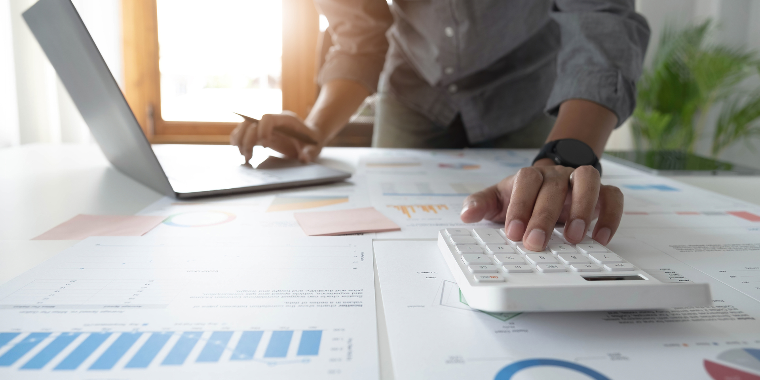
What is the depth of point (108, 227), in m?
0.44
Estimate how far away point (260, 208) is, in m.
0.51
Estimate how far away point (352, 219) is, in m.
0.46
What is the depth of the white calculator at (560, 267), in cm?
26.7
